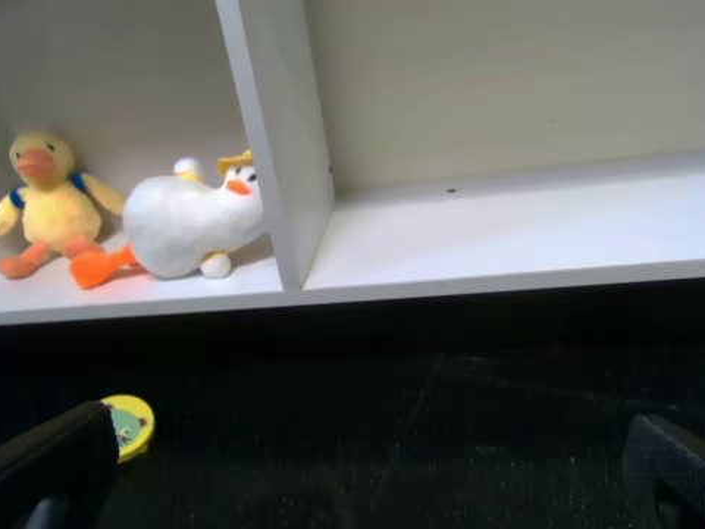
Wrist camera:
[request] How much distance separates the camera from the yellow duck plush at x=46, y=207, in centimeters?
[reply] 41.9
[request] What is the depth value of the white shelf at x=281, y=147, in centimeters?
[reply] 30.1
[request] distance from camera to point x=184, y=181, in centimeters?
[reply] 35.3
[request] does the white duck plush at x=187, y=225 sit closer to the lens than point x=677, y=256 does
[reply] No.
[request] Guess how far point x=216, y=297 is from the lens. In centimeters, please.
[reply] 33.2
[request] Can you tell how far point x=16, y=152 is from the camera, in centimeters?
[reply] 40.8
